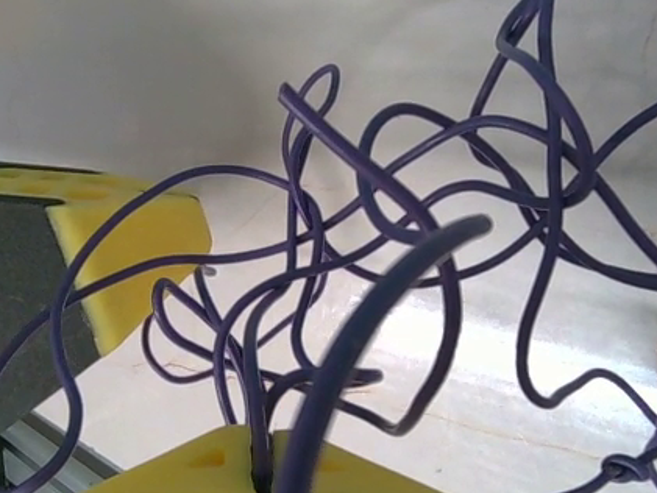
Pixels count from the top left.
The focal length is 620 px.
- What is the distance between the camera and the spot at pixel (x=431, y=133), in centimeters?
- 16 centimeters
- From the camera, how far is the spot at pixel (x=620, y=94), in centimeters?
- 13 centimeters
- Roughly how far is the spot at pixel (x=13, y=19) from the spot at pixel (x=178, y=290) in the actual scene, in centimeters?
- 18 centimeters
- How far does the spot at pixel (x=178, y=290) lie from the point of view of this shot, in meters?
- 0.15 meters
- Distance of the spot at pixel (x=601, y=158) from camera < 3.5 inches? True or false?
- False
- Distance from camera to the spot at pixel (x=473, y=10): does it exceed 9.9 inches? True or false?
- False
